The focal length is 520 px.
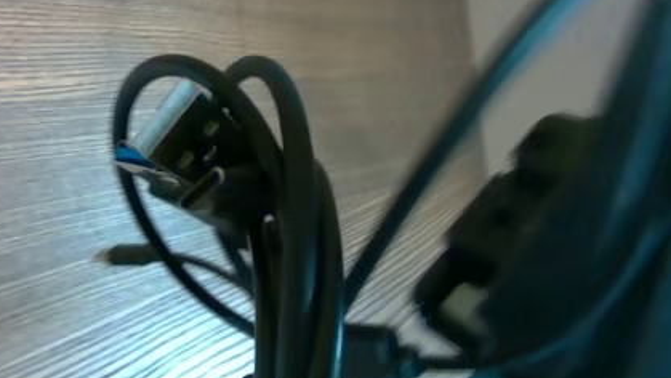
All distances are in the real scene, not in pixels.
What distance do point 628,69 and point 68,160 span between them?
0.251 m

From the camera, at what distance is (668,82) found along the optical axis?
0.229ft

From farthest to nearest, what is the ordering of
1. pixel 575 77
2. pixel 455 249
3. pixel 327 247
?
pixel 575 77 > pixel 455 249 > pixel 327 247

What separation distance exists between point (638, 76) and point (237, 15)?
0.330m

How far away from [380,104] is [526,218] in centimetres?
39.3

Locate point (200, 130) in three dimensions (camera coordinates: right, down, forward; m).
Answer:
(-0.026, -0.011, 0.100)

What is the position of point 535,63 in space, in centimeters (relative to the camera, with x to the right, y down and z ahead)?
(26.1, -16.4, 72.1)

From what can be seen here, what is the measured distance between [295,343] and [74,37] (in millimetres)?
250

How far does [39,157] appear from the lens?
0.793 ft

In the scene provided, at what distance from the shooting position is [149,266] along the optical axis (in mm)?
291

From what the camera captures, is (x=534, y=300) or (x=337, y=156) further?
(x=337, y=156)

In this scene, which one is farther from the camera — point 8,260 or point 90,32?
point 90,32

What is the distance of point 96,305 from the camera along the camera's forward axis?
0.857ft

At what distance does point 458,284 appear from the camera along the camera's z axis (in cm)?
14.4

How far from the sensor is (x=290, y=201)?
0.082 meters

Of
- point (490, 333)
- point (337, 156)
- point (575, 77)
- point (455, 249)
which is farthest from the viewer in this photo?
point (575, 77)

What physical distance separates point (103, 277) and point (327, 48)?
279 mm

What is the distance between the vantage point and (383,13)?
1.780 ft

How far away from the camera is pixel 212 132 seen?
0.327 feet

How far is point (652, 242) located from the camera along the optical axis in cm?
8.0

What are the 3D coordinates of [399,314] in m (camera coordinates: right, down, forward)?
(0.065, 0.131, 0.541)
